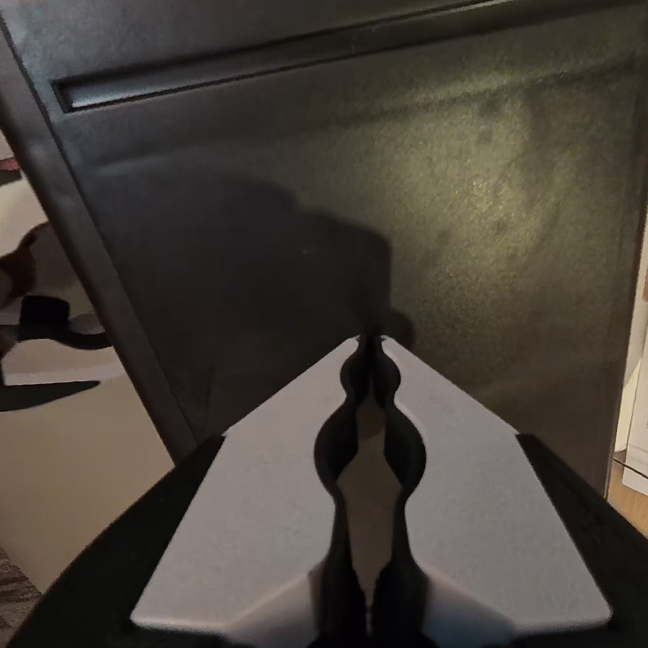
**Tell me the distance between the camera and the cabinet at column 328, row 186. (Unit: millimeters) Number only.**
135

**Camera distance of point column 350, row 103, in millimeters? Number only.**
127

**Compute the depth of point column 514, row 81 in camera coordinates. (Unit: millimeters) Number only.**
124

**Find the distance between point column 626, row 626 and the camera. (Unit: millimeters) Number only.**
55

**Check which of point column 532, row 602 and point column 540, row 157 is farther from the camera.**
point column 540, row 157

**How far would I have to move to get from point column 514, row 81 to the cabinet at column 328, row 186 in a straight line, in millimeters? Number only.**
51

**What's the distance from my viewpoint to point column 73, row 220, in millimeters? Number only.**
139

